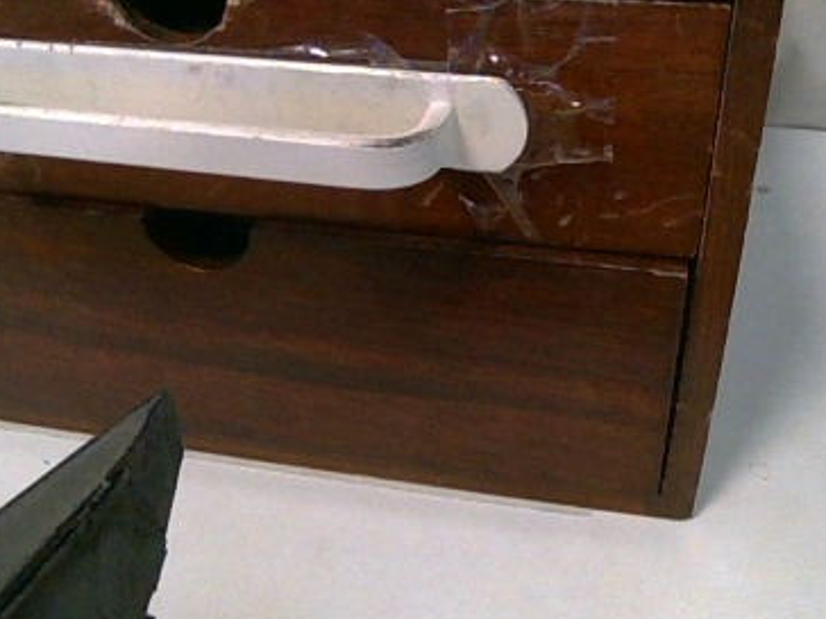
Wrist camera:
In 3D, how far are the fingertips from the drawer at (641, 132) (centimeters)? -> 16.7
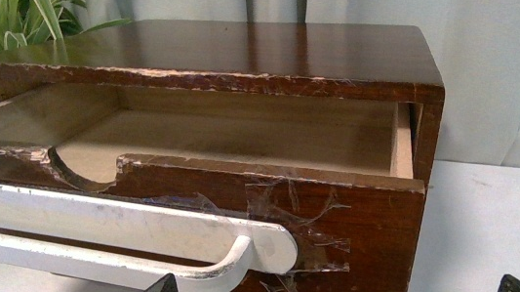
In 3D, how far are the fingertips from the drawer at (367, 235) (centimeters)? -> 7.4
